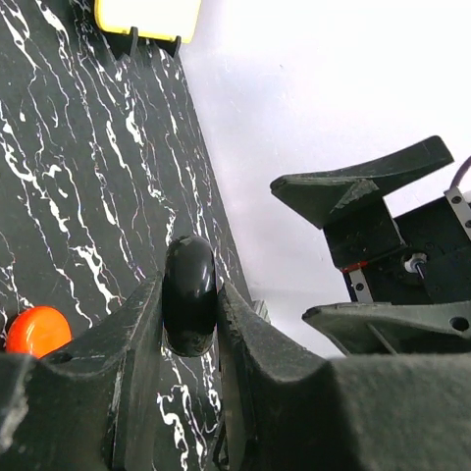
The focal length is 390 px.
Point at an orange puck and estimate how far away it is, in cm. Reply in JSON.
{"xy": [40, 329], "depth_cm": 26.0}
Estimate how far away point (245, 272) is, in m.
0.813
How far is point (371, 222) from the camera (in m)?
0.282
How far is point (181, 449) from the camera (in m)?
0.437
